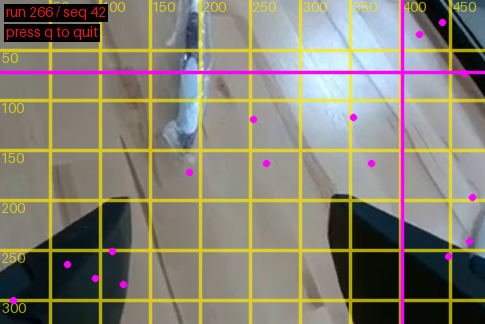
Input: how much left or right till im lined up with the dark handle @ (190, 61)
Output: 14 mm left, approximately.
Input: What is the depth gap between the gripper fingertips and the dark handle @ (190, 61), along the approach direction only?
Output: Estimated 232 mm.
